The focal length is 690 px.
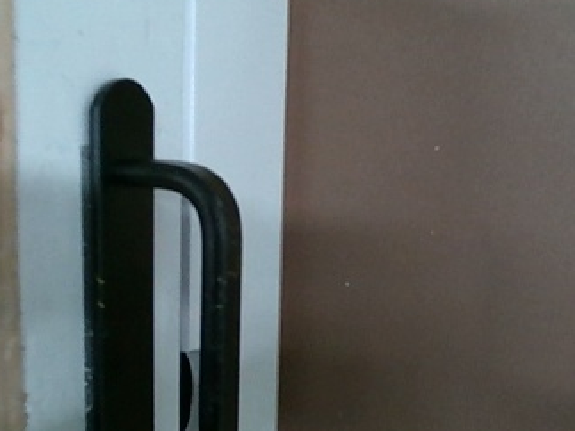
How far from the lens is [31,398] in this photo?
6.10 inches

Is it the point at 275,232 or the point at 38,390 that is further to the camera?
the point at 275,232

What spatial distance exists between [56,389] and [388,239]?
0.195m

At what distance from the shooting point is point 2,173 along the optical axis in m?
0.141

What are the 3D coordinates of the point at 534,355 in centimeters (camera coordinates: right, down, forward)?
(11.3, 6.4, 31.1)

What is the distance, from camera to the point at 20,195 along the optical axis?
148 millimetres

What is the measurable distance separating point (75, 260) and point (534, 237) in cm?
21.3

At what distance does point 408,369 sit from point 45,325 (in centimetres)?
21.1

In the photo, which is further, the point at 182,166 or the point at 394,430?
the point at 394,430

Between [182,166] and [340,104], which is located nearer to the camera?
[182,166]

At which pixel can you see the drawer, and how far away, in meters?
[150, 159], 0.180 meters

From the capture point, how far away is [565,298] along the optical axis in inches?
12.02

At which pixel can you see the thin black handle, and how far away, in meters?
(216, 392), 0.179 meters

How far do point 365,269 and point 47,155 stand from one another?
0.201m

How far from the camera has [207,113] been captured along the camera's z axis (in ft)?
0.782

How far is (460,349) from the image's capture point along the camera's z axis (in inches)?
12.64

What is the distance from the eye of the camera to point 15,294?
14.8 centimetres

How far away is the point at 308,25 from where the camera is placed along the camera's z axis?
0.328 metres

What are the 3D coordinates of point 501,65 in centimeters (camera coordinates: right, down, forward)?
(9.4, -6.6, 30.5)
